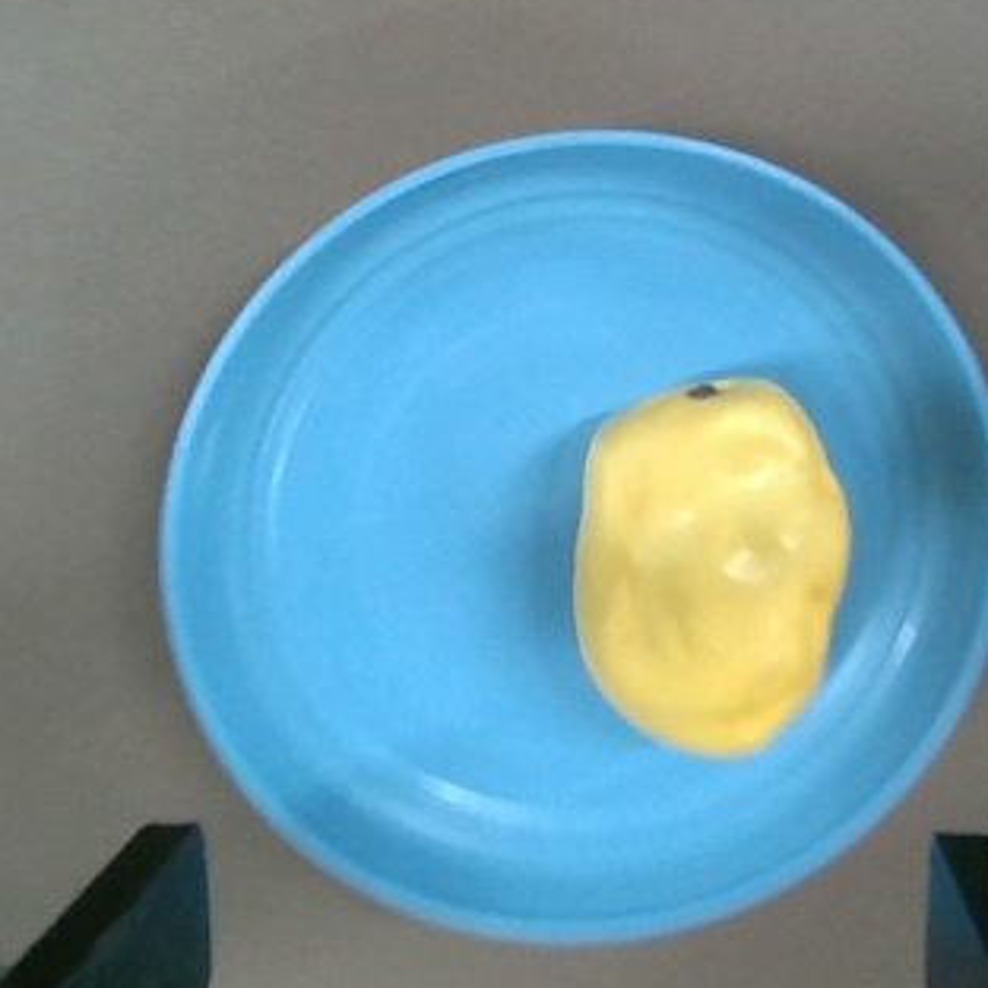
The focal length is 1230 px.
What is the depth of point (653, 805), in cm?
31.6
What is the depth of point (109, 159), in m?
0.271
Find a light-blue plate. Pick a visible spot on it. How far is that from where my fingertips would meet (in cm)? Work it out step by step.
Where the fingertips would meet: at (579, 859), depth ~ 16.4 cm
Light-blue plate: at (375, 486), depth ~ 29.1 cm
Ahead = object depth - fingertip depth = 29.1 - 16.4 = 12.7 cm
Right of the fingertips ~ -5.7 cm
Down from the fingertips ~ -4.3 cm
Straight-line distance = sqrt(ahead**2 + right**2 + down**2) = sqrt(12.7**2 + (-5.7)**2 + (-4.3)**2) = 14.6 cm
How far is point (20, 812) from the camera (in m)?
0.299
